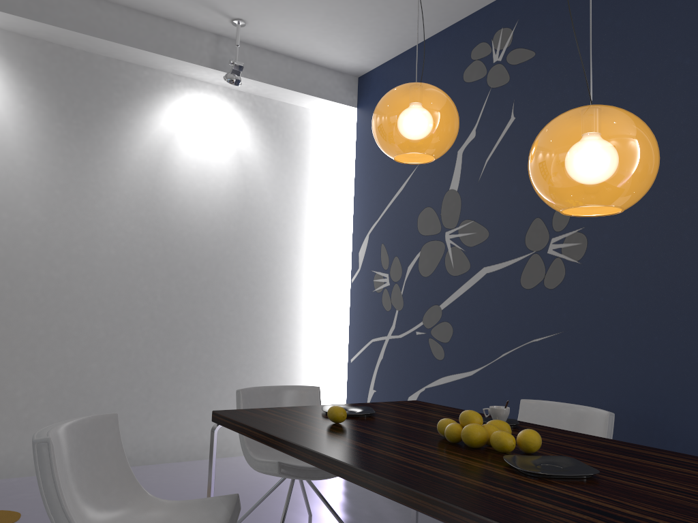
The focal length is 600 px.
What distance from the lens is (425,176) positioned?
15.7ft

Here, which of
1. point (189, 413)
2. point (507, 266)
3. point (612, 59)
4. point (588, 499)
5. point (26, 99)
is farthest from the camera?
point (189, 413)

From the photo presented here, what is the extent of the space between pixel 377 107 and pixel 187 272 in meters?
3.07

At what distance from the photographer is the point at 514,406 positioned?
12.6 ft

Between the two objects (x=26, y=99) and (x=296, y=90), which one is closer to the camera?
(x=26, y=99)

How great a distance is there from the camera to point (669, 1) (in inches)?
127

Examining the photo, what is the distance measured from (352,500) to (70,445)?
242cm

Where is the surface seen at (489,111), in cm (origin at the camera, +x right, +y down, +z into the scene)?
(99, -106, 427)

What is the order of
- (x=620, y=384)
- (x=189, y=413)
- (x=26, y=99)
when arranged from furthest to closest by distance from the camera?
(x=189, y=413) > (x=26, y=99) > (x=620, y=384)

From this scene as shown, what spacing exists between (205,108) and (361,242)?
70.4 inches

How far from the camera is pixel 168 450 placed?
15.9 feet

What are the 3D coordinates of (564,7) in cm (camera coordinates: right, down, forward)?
(135, -159, 379)

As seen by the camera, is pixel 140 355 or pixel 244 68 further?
pixel 244 68

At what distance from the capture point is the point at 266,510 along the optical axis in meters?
3.74

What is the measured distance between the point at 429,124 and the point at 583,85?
1.79 meters

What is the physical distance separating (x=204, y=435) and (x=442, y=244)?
8.23ft

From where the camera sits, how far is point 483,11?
4398mm

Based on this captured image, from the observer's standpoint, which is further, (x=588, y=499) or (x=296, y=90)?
(x=296, y=90)

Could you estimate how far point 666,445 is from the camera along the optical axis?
119 inches

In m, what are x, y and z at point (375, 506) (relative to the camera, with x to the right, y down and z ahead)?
(0.17, 1.58, 3.90)

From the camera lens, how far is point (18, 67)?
443 centimetres

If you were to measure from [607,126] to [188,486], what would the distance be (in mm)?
3696

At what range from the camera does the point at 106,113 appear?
476cm
